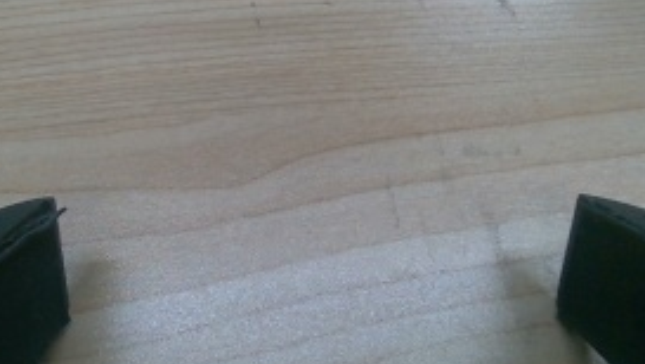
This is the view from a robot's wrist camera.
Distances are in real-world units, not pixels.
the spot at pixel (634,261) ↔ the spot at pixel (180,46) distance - 10.7 cm
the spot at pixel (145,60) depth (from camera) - 12.7 cm
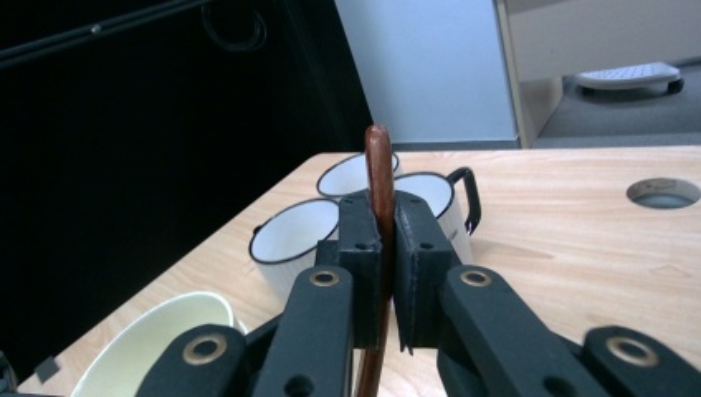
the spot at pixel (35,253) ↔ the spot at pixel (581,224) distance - 138.5 cm
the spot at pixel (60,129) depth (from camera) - 109.0 cm
